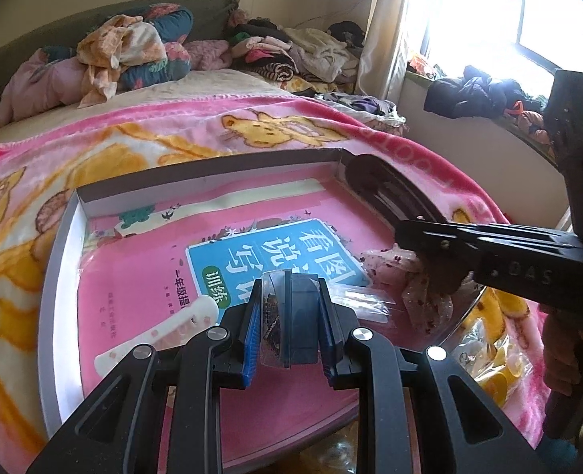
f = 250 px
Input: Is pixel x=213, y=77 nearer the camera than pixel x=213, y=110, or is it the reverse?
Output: pixel x=213, y=110
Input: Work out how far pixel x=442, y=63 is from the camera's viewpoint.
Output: 1390 mm
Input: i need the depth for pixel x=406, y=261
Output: 168 mm
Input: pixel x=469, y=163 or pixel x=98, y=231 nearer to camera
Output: pixel x=98, y=231
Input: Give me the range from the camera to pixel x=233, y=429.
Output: 95 mm
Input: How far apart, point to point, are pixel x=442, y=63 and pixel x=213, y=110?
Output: 2084 mm
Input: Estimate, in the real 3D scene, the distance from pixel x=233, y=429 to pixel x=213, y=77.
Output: 1210 mm
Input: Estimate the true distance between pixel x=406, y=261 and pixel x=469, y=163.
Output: 1495 mm
